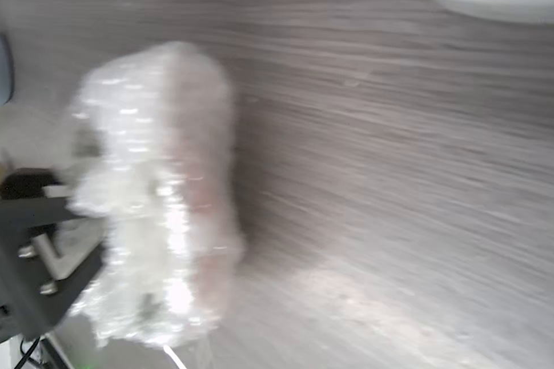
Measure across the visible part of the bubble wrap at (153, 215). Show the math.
Actual size ≈ 12.8 cm
Edges: (143, 51), (162, 347)
Size in pixels = √((162 - 143)² + (347 - 51)²) = 297 px
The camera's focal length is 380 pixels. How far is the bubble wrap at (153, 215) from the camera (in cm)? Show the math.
Depth = focal length · actual size / size in pixels = 380 · 12.8 / 297 = 16.4 cm
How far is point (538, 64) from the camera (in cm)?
11.7
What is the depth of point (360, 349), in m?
0.185
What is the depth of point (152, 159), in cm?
15.6
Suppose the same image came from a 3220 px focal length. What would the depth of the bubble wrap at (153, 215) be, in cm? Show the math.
Depth = focal length · actual size / size in pixels = 3220 · 12.8 / 297 = 138.8 cm
